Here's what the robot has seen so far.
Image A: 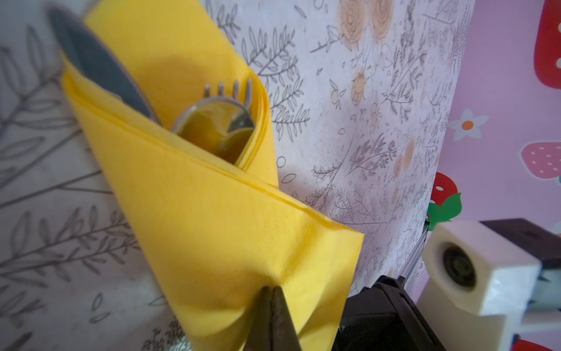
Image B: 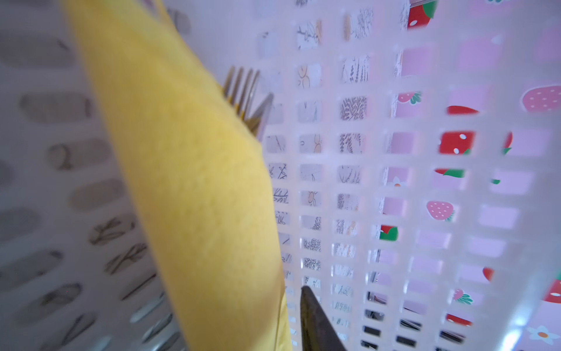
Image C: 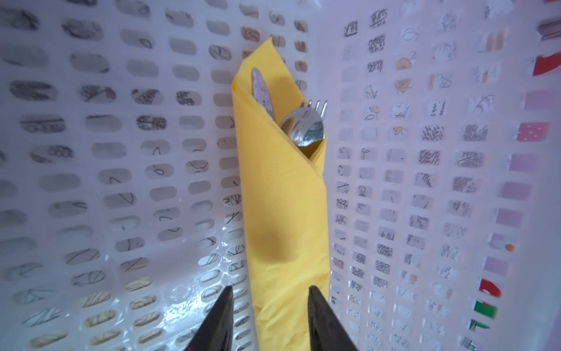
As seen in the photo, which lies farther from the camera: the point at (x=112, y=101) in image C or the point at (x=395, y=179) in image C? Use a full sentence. When the point at (x=112, y=101) in image C and the point at (x=395, y=179) in image C are compared by camera distance, the farther is the point at (x=395, y=179) in image C.
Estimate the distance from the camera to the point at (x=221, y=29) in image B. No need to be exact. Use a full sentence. The z-distance from the camera to the point at (x=221, y=29) in image B is 7 centimeters.
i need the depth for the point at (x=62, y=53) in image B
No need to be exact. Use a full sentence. The distance between the lens and the point at (x=62, y=53) in image B is 5 centimeters.
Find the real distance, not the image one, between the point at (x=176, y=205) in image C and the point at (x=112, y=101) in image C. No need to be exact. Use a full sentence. The actual distance between the point at (x=176, y=205) in image C and the point at (x=112, y=101) in image C is close to 5 centimeters.
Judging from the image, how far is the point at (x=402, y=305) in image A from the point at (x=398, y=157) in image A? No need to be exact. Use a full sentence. The Euclidean distance from the point at (x=402, y=305) in image A to the point at (x=398, y=157) in image A measures 15 centimeters.
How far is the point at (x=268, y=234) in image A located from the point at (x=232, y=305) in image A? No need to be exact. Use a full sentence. A straight line from the point at (x=268, y=234) in image A to the point at (x=232, y=305) in image A would be 3 centimeters long.
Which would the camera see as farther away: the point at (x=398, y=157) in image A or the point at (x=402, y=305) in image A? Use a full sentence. Checking the point at (x=398, y=157) in image A against the point at (x=402, y=305) in image A, the farther from the camera turns out to be the point at (x=398, y=157) in image A.
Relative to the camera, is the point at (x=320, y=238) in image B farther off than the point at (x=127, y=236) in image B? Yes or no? yes
